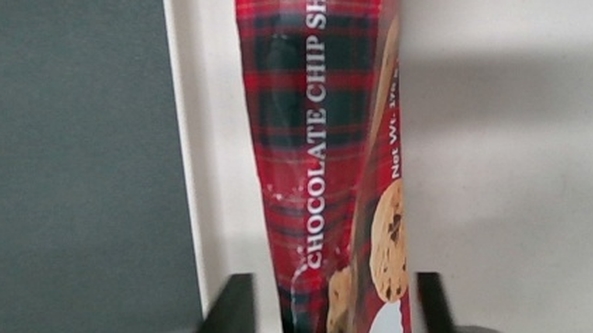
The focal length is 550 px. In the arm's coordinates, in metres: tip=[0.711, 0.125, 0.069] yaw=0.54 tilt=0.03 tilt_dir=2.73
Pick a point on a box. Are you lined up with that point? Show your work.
Box: at (323, 110)
Where the gripper would land: (328, 291)
Gap right in the image ≈ 0.005 m
Gap up in the image ≈ 0.062 m
Image right, in the arm's axes = (cos(yaw), sin(yaw)) = (cos(0.54), sin(0.54)) = (0.858, 0.514)
Image up, in the arm's axes = (-sin(yaw), cos(yaw)) = (-0.514, 0.858)
Move = gap right × image right + gap up × image up = 0.005 × (0.858, 0.514) + 0.062 × (-0.514, 0.858) = (-0.028, 0.056) m
Target = tip + move = (0.711, 0.125) + (-0.028, 0.056) = (0.683, 0.181) m
Length of the move = √((-0.028)² + 0.056²) = 0.063 m
Lined up (within 0.02 m)? 0.063 ≥ 0.02, so no
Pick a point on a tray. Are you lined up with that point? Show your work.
Tray: at (590, 124)
Where the gripper would land: (328, 291)
Gap right in the image ≈ 0.090 m
Gap up in the image ≈ 0.045 m
Image right, in the arm's axes = (cos(yaw), sin(yaw)) = (cos(0.54), sin(0.54)) = (0.858, 0.514)
Image up, in the arm's axes = (-sin(yaw), cos(yaw)) = (-0.514, 0.858)
Move = gap right × image right + gap up × image up = 0.090 × (0.858, 0.514) + 0.045 × (-0.514, 0.858) = (0.054, 0.085) m
Target = tip + move = (0.711, 0.125) + (0.054, 0.085) = (0.765, 0.210) m
Length of the move = √(0.054² + 0.085²) = 0.101 m
Lined up (within 0.02 m)? 0.101 ≥ 0.02, so no
